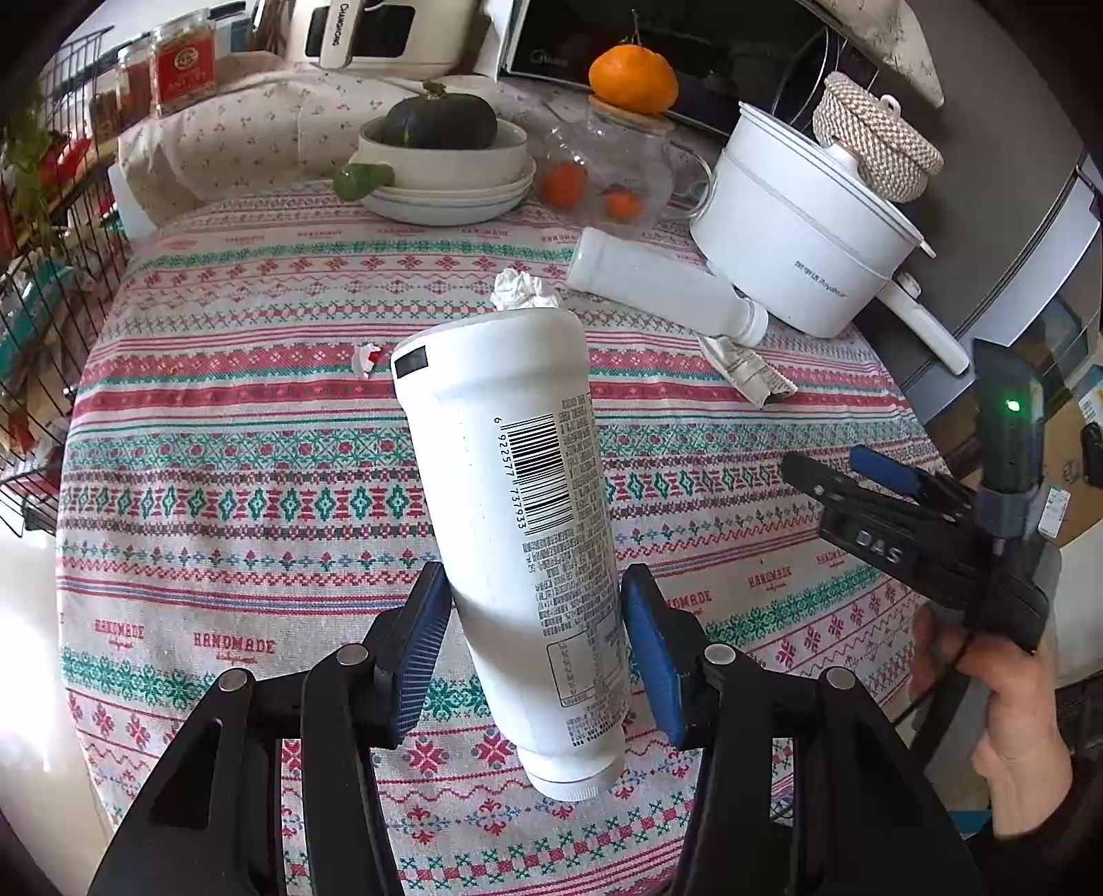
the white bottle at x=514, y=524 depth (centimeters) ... 8.7
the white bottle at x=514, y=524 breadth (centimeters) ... 4.0
